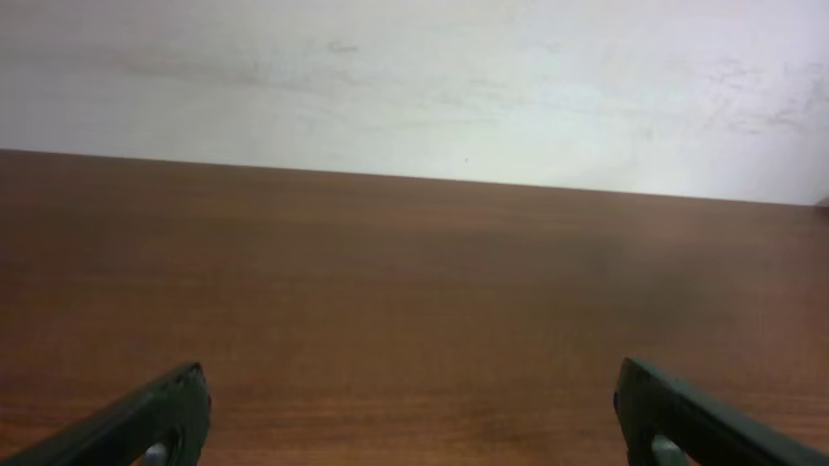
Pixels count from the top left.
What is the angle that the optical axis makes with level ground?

Around 30 deg

